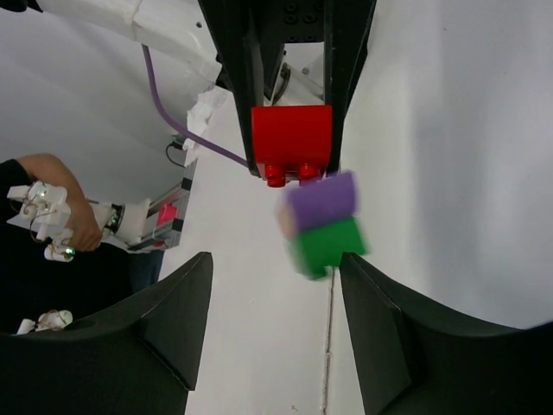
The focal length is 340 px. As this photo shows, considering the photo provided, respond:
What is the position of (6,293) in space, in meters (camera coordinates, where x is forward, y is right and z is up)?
(0.794, -0.652, -0.193)

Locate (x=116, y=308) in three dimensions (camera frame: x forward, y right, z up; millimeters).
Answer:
(88, -43, -25)

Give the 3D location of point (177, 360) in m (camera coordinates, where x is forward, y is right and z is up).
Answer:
(0.097, -0.030, -0.043)

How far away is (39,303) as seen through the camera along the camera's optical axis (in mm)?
838

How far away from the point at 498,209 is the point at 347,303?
0.192 m

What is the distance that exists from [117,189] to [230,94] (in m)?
1.162

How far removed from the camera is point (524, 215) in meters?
0.247

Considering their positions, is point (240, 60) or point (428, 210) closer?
point (240, 60)

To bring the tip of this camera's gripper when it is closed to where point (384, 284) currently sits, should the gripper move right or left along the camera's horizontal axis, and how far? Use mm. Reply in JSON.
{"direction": "right", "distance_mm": 34}

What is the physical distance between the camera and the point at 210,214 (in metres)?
0.707

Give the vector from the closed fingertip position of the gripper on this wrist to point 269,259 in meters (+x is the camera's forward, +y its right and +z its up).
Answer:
(0.338, -0.017, -0.047)

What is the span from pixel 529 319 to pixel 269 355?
0.291 m

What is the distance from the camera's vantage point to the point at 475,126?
29.8 centimetres

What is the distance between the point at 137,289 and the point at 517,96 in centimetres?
105.0

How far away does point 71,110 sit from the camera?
3.895ft

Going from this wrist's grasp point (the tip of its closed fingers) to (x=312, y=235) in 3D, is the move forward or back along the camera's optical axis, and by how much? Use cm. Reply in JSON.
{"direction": "forward", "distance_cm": 2.0}

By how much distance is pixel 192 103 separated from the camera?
1.120 meters

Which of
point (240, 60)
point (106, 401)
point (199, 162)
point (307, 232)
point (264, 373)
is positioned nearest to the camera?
point (106, 401)

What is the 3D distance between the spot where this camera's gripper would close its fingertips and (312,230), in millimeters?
28

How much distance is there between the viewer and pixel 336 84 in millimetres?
144

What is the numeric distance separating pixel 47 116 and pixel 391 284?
1.465 metres

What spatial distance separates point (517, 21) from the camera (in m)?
0.296

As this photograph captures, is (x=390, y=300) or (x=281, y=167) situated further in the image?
(x=281, y=167)

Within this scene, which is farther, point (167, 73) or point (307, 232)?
point (167, 73)

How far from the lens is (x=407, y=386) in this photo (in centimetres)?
7.4

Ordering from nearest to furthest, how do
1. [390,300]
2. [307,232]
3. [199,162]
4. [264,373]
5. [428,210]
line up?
[390,300] → [307,232] → [428,210] → [264,373] → [199,162]

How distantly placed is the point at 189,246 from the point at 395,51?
1.823ft
